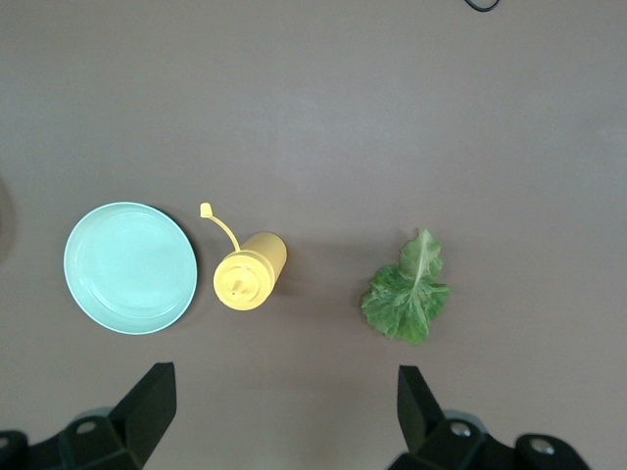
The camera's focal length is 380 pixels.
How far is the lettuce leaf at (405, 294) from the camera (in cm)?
55.8
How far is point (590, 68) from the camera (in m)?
0.51
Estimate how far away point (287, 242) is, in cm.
55.9
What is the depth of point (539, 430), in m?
0.59
